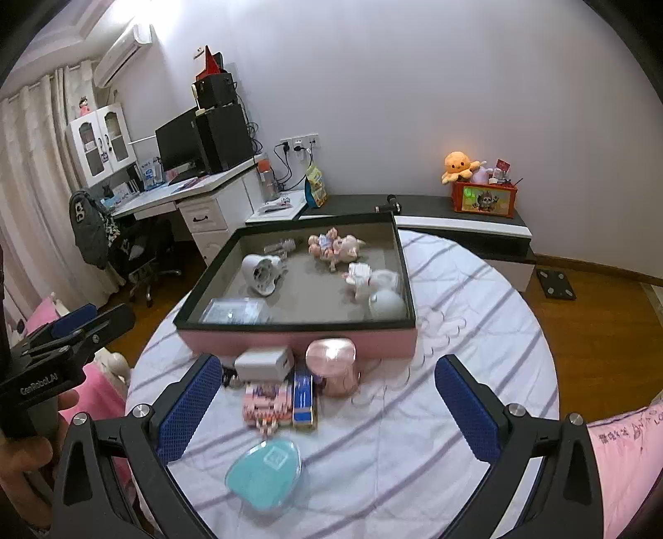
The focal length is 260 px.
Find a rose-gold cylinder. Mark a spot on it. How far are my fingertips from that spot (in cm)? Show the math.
Where the fingertips would meet: at (328, 354), depth ≈ 12.9 cm
Rose-gold cylinder: at (330, 358), depth ≈ 21.5 cm
Forward = object depth - fingertip depth = 21.5 - 12.9 = 8.6 cm
Right of the fingertips ≈ 0.2 cm
Down from the fingertips ≈ 2.8 cm
Straight-line distance = √(forward² + right² + down²) = √(8.6² + 0.2² + 2.8²) = 9.0 cm
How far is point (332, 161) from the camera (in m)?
1.327
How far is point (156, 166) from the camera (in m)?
1.660
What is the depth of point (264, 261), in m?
0.356
